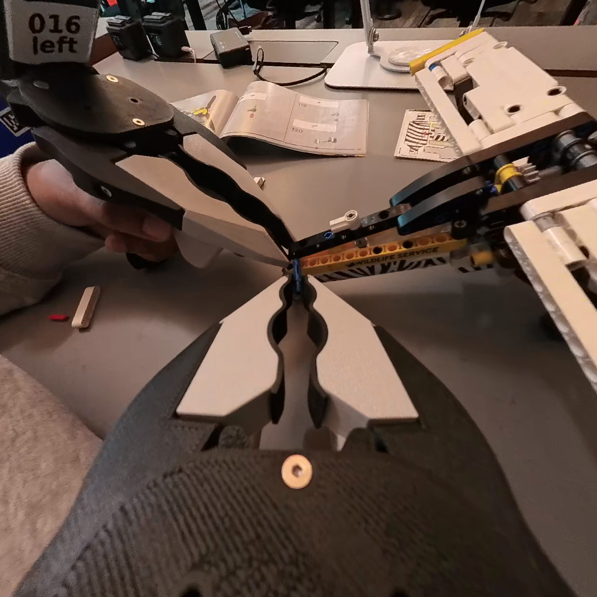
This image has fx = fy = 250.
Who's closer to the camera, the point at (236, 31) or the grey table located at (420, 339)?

the grey table located at (420, 339)

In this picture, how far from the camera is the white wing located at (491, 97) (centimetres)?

roughly 14.4 centimetres

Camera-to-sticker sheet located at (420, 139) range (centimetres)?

roughly 28.3 centimetres

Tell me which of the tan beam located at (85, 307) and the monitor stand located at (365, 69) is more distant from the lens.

the monitor stand

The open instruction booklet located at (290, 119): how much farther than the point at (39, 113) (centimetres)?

roughly 19.3 centimetres

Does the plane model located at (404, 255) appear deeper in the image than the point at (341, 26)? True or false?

false

